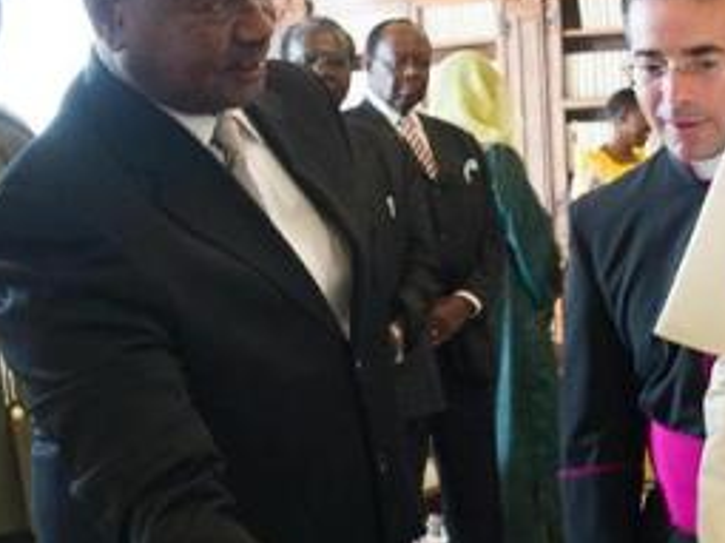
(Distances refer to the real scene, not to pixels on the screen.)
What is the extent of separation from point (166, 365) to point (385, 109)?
3769 millimetres

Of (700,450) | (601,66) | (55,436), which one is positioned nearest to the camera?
(55,436)

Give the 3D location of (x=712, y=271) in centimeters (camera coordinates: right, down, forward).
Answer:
(43, 0, 205)

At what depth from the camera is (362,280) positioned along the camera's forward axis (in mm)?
1914

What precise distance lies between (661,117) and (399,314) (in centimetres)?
123

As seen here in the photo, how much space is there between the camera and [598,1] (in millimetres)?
9780

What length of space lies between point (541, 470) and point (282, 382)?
441 centimetres

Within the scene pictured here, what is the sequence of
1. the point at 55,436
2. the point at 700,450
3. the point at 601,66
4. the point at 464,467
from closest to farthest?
the point at 55,436, the point at 700,450, the point at 464,467, the point at 601,66

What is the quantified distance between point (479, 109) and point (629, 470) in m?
4.11

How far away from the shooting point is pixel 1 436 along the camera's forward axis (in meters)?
3.49

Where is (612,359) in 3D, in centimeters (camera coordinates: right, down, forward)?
(38, 13, 254)

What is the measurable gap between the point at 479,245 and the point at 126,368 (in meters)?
3.72

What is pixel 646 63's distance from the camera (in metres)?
2.44

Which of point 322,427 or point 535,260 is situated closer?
point 322,427

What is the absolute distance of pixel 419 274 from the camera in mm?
4743

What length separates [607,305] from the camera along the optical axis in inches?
99.6

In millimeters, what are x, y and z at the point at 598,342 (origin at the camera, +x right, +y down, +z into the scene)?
(361, 108, 2541)

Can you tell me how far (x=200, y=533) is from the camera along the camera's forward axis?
5.49 feet

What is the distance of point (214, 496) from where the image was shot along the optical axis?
1.71 m

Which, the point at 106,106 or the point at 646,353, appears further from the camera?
the point at 646,353

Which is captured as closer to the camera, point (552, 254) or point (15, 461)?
point (15, 461)

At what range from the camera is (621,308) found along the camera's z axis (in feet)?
8.20

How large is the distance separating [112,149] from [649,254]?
0.94 m
